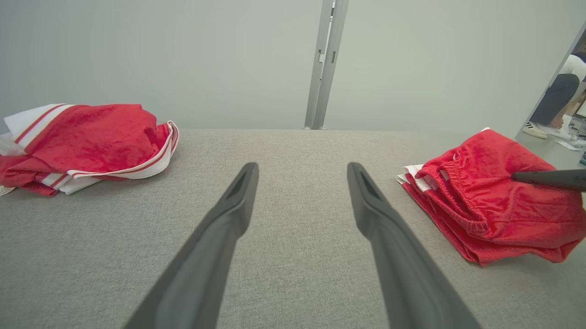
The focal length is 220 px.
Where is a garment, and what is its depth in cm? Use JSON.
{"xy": [84, 144], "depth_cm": 25.2}
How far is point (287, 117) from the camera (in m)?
0.78
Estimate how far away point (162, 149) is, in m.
0.28
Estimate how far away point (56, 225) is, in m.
0.22
